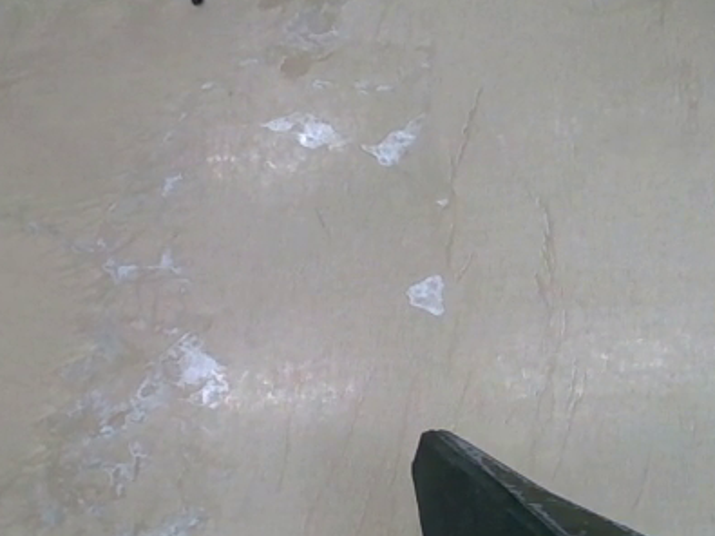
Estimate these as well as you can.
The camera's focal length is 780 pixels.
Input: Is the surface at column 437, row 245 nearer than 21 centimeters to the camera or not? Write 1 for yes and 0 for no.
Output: 0
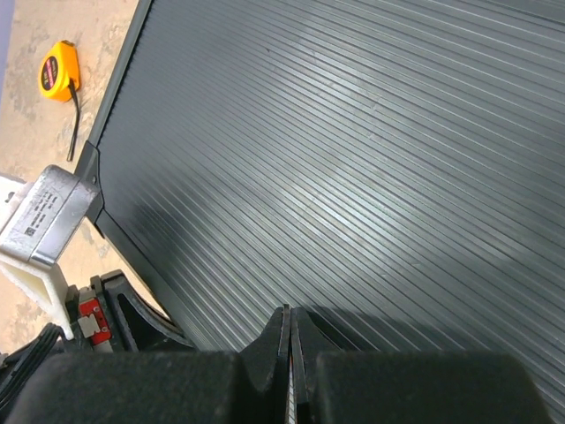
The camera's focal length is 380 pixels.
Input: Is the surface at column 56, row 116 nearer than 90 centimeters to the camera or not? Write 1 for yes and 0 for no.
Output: 1
